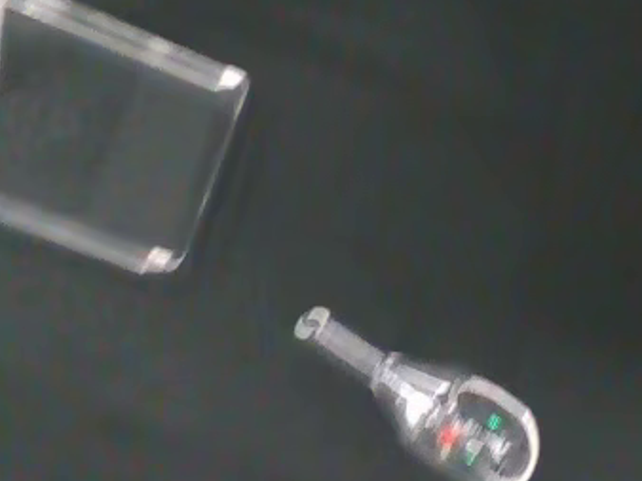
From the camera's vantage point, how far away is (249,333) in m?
0.454

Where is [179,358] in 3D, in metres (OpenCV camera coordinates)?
(-0.052, 0.044, 0.441)

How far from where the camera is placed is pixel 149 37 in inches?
19.61

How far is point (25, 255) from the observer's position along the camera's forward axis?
1.447 feet

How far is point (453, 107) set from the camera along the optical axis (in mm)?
532

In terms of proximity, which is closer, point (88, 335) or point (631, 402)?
point (88, 335)

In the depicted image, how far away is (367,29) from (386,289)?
0.433 ft

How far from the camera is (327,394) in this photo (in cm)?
45.2

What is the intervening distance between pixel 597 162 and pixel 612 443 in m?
0.138

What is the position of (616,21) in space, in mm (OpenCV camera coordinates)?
(153, -113, 588)

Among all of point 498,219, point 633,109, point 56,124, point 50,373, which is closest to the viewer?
point 50,373

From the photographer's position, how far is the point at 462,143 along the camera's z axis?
0.524 m

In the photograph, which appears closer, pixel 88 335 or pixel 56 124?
pixel 88 335

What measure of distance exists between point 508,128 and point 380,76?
0.213ft

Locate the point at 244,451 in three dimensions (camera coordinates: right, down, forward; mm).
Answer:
(-28, 77, 433)

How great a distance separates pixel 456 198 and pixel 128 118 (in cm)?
14.5

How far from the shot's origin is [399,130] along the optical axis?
0.517 m

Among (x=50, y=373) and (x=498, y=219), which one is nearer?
(x=50, y=373)

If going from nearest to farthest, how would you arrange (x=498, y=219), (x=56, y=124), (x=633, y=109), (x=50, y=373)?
(x=50, y=373) → (x=56, y=124) → (x=498, y=219) → (x=633, y=109)

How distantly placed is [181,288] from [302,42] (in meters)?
0.135

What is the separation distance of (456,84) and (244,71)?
0.102 meters

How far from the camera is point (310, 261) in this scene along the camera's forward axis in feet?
1.558

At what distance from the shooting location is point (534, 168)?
53.1cm
